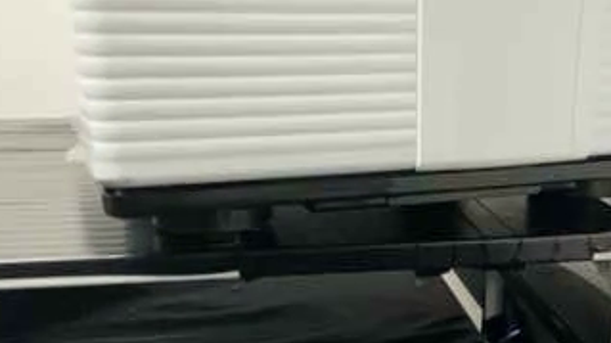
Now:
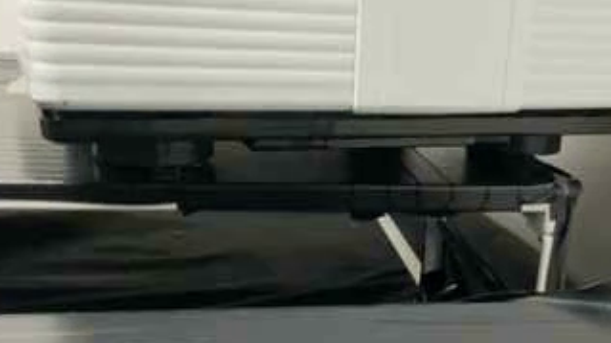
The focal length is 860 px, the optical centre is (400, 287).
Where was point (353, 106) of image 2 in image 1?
[416, 164]
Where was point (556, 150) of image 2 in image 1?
out of view
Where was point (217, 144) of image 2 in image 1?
[276, 208]
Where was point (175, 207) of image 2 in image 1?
[236, 275]
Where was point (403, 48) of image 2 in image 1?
[465, 102]
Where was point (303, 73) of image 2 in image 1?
[364, 134]
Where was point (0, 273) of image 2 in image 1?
[64, 337]
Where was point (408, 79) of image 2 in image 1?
[472, 133]
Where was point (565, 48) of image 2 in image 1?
out of view
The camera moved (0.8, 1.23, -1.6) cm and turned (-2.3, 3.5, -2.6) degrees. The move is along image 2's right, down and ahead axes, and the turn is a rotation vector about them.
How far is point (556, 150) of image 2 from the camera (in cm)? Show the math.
Same point in image 1: out of view, so can't triangulate
Depth by eye ≈ 53.4 cm
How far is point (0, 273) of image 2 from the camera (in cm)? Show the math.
Same point in image 1: (64, 337)
Lens distortion: small
Corrected for the turn = (64, 337) rotated by (2.3, -3.5, 2.6) degrees = (1, 286)
Disparity in y = 286 - 273 = 13 px
Pixels from centre = 286 - 287 = -1 px
Depth = (focal length × move down - pixels from centre × move ahead) / disparity = (860 × 1.23 - (-1) × (-1.6)) / 13 = (1057.8 - 1.6) / 13 = 1056.2 / 13 = 81.2 cm
